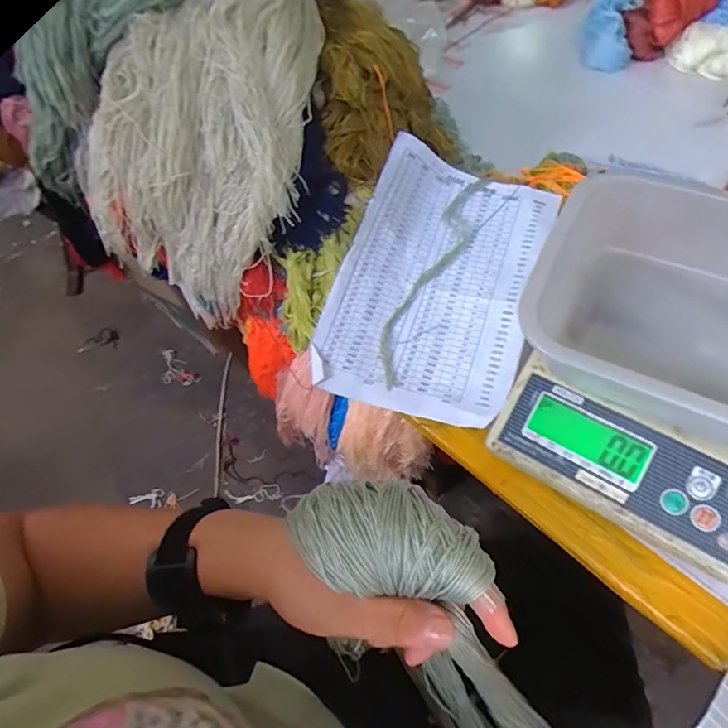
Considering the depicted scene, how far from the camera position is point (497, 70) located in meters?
0.885

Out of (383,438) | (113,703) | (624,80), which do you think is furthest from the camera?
(624,80)

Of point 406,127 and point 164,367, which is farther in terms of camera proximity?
point 164,367

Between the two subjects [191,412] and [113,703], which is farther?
[191,412]

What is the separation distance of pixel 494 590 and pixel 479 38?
37.63 inches

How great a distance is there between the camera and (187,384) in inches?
50.77

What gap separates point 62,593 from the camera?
1.143ft

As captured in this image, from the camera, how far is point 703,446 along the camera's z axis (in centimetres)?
33.9

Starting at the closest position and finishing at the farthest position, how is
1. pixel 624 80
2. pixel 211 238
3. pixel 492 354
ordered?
1. pixel 492 354
2. pixel 211 238
3. pixel 624 80

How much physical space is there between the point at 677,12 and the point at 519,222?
21.17 inches

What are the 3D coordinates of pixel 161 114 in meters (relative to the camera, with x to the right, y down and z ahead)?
(-0.192, -0.239, 0.466)

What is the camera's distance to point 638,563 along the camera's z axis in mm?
351

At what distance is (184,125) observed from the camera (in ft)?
1.482

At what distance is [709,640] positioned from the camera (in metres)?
0.322

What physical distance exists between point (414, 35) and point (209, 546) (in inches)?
36.38

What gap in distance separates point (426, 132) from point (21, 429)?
4.313 feet

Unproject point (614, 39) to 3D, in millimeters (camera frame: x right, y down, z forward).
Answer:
(407, -527, 722)

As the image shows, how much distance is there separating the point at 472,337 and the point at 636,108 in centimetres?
64.1

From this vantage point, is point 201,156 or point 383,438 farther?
point 383,438

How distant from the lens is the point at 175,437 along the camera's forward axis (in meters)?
1.273

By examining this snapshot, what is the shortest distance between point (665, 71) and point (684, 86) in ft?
0.147

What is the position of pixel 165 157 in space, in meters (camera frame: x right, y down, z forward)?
(-0.190, -0.201, 0.473)

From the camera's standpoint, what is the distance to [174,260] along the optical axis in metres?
0.529
